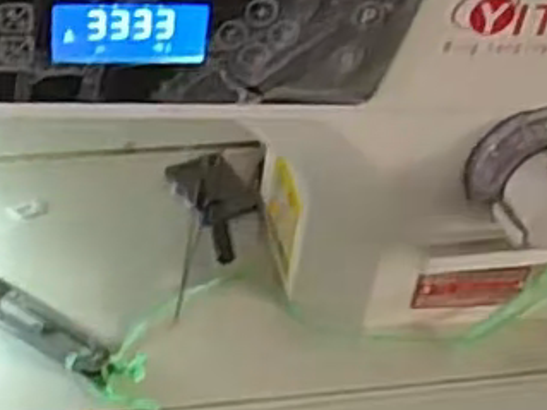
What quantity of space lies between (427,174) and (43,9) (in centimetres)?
18.7

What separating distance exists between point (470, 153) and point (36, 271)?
220 millimetres

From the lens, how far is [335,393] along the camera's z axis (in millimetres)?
477

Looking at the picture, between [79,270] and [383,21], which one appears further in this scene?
[79,270]

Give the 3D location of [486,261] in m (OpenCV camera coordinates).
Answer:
(0.088, 0.023, 0.449)

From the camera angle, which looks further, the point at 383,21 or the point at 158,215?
the point at 158,215

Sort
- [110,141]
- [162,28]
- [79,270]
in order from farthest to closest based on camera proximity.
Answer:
[110,141], [79,270], [162,28]

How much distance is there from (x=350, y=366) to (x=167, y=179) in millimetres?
148

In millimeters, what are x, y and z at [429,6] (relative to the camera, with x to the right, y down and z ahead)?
(58, -75, 390)

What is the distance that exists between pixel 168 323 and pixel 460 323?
0.138 metres

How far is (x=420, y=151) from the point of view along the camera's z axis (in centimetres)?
44.7

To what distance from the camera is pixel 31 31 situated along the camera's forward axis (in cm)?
35.7

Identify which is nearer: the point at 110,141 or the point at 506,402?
the point at 506,402

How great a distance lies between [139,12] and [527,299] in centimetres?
24.4

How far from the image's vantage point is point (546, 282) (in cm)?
50.6

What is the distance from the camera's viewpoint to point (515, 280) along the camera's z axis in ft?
1.641

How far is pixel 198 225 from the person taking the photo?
0.535 m

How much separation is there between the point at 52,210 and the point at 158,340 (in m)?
0.107

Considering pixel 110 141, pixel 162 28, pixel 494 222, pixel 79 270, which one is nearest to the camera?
pixel 162 28

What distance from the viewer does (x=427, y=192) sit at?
0.460 meters

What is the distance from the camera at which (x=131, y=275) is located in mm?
514

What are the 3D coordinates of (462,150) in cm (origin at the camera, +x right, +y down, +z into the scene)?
(7.9, -2.4, 44.6)

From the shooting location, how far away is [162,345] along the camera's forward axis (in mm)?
479
